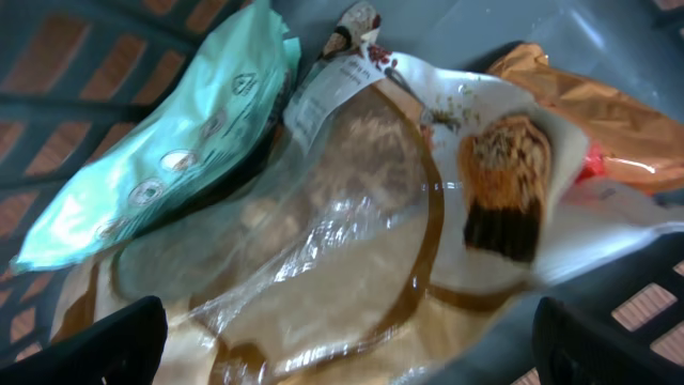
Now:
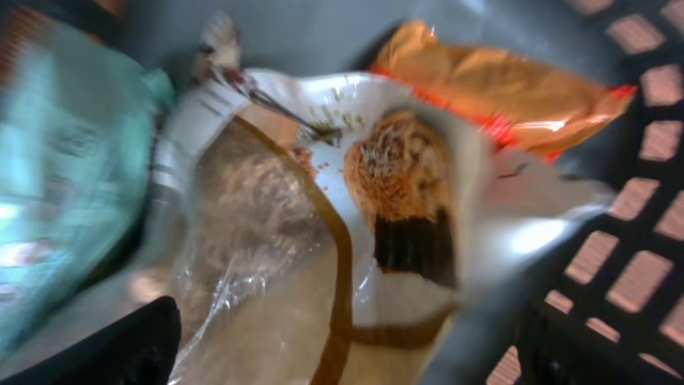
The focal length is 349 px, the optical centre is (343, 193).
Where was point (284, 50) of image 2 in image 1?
[408, 45]
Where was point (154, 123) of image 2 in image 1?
[288, 83]
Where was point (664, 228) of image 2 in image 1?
out of view
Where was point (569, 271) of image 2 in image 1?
[617, 313]
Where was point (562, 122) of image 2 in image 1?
[655, 168]
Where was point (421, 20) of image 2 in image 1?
[537, 46]
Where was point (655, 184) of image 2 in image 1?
out of view
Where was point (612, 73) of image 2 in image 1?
out of view
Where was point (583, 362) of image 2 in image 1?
on the gripper
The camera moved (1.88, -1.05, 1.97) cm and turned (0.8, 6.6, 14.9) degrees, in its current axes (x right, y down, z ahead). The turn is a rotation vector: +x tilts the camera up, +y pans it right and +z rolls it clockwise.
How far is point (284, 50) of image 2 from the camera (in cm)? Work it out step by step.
Same point in image 1: (408, 45)
Lens distortion: small
Without the rotation = (408, 45) rotated by (-0.8, -6.6, -14.9) degrees = (328, 45)
Shift in x = 328 - 284 = 44 px
Pixels from centre = 328 - 343 = -15 px
Depth = (focal length · move right - pixels from centre · move ahead) / shift = (349 · 1.88 - (-15) · 1.97) / 44 = (656.12 - (-29.55)) / 44 = 685.67 / 44 = 15.6 cm
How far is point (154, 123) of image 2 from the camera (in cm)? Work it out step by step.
Same point in image 1: (288, 83)
Lens distortion: small
Without the rotation = (288, 83) rotated by (-0.8, -6.6, -14.9) degrees = (220, 109)
Shift in x = 220 - 154 = 66 px
Pixels from centre = 220 - 343 = -123 px
Depth = (focal length · move right - pixels from centre · move ahead) / shift = (349 · 1.88 - (-123) · 1.97) / 66 = (656.12 - (-242.31)) / 66 = 898.43 / 66 = 13.6 cm
